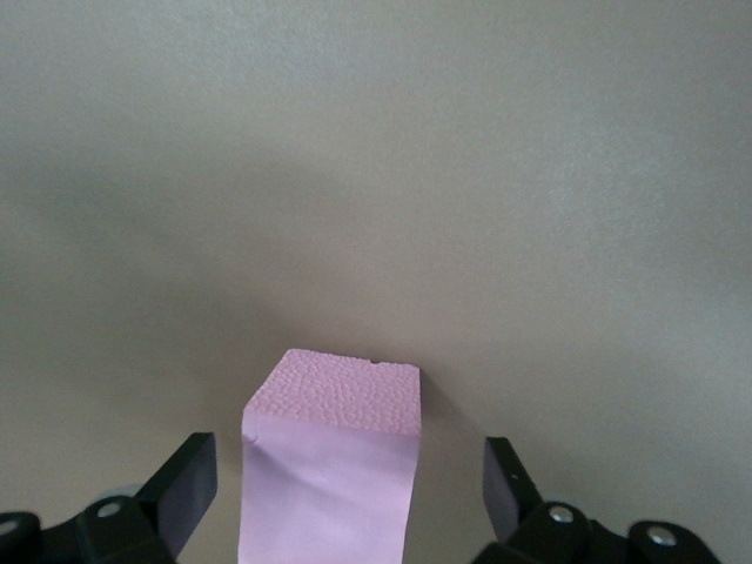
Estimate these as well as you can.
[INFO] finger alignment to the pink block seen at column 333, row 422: Left by 0.5 cm; up by 2.0 cm.
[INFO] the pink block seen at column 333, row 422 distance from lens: 14.6 cm.
